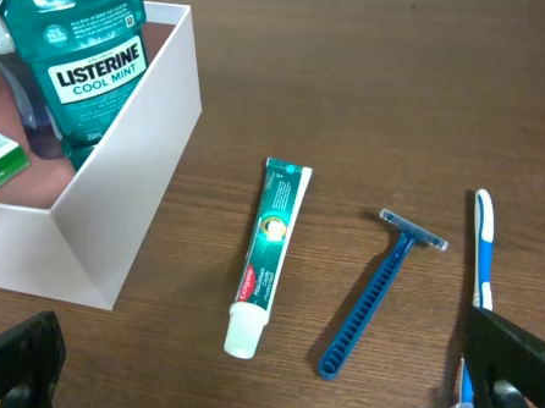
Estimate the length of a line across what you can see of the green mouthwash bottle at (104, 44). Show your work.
True size ≈ 6.6 cm
Endpoints: (37, 77), (141, 27)
Apparent size = √((141 − 37)² + (77 − 27)²) = 115 px
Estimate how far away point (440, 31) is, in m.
0.458
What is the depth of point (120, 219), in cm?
22.0
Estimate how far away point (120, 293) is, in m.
0.235
